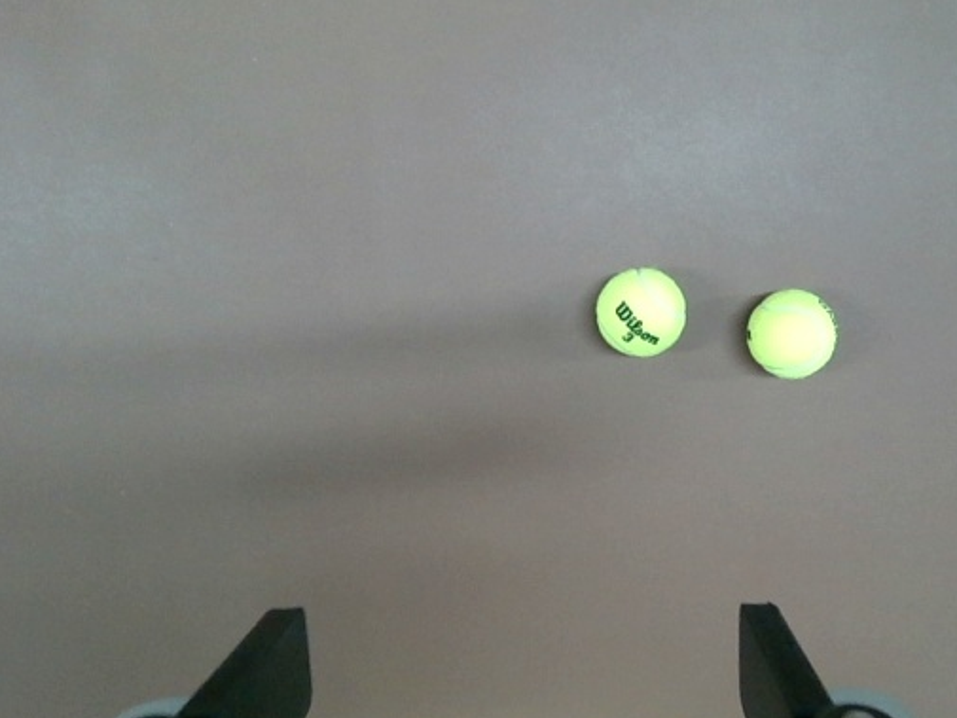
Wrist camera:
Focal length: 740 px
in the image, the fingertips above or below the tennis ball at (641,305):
Below.
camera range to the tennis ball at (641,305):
530 millimeters.
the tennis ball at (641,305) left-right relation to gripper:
Right.
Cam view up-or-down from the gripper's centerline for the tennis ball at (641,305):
Up.
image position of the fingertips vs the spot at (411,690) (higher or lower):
Higher.
